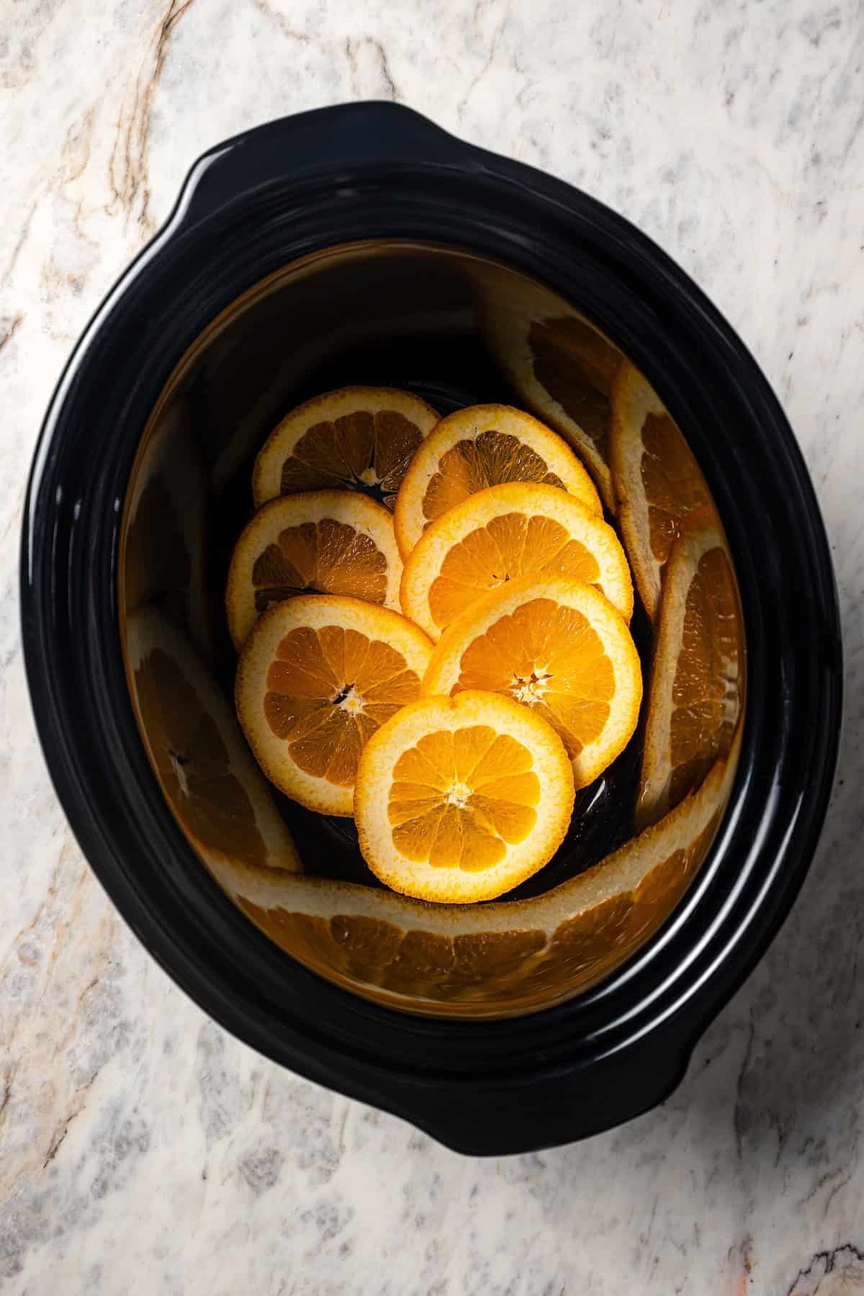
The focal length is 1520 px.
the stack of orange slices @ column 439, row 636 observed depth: 0.61 meters.
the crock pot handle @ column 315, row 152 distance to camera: 0.51 meters.
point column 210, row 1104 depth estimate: 0.65 meters.
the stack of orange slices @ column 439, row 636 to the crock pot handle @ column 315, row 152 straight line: 0.20 meters.
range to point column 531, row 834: 0.58 meters.
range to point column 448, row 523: 0.59 meters.
